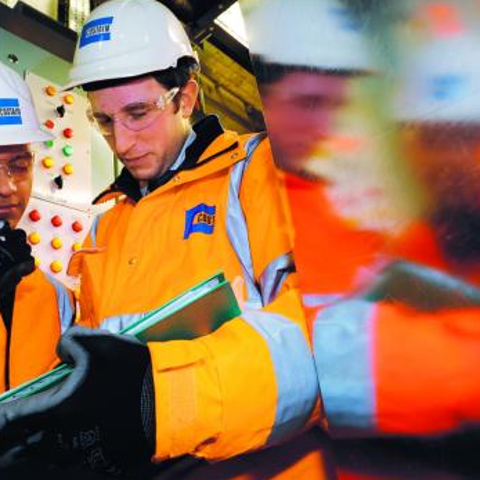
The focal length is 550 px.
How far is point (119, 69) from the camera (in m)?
0.93
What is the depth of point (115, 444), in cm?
44.3
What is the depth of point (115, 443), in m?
0.44
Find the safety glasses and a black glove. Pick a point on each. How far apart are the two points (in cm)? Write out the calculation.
Safety glasses: pixel (133, 114), depth ≈ 92.1 cm
Black glove: pixel (78, 425), depth ≈ 44.5 cm
Difference across the image ≈ 33.7 cm
Depth difference = 92.1 - 44.5 = 47.6 cm
Distance = √(difference across the image² + depth difference²) = √(33.7² + 47.6²) = 58.3 cm
